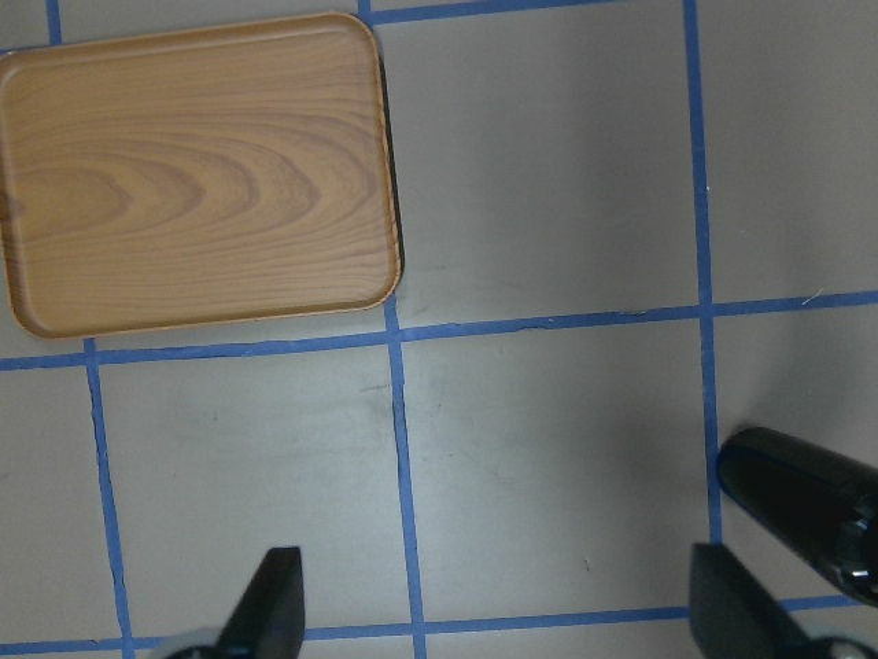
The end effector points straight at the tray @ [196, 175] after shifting 20.3cm left and 14.3cm up.
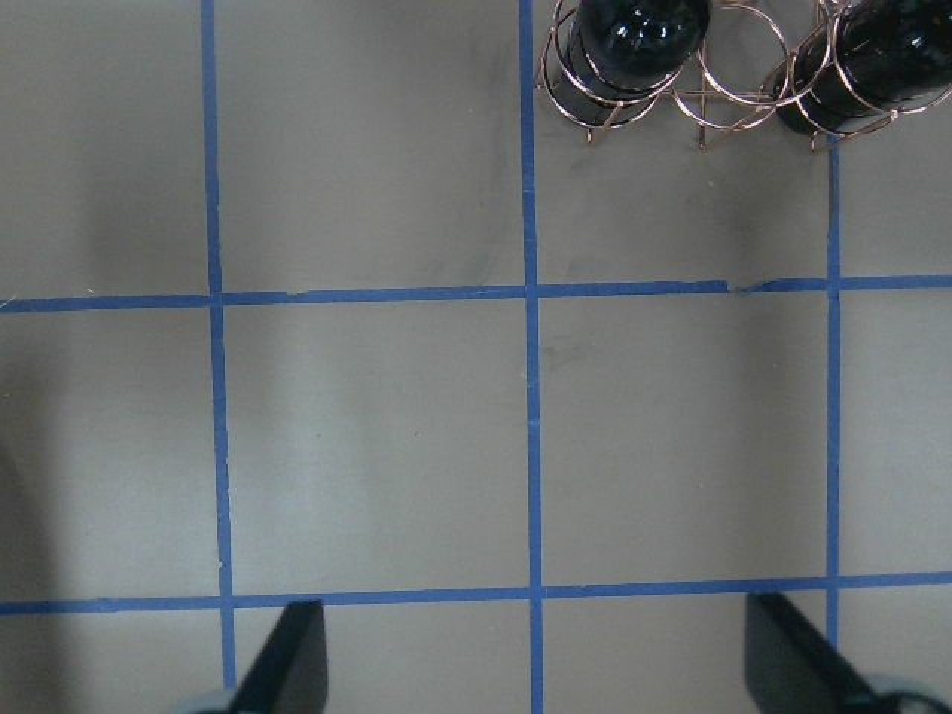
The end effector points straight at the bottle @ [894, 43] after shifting 21.7cm right and 21.1cm up.
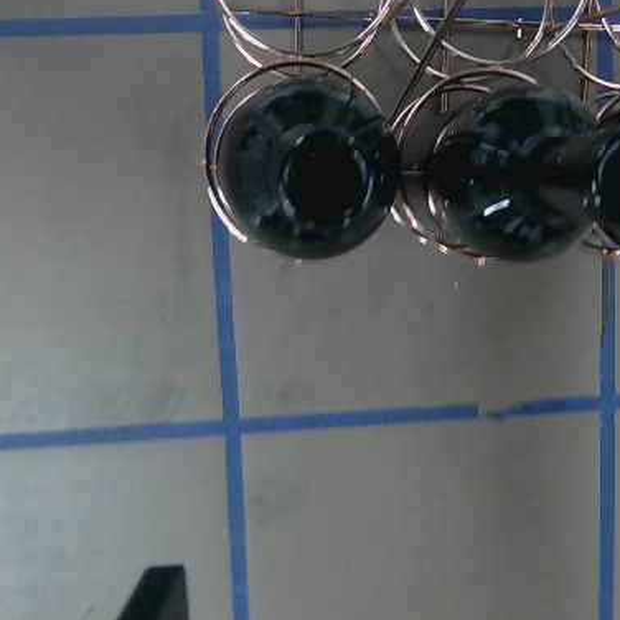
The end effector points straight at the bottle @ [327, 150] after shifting 2.3cm left and 9.9cm up.
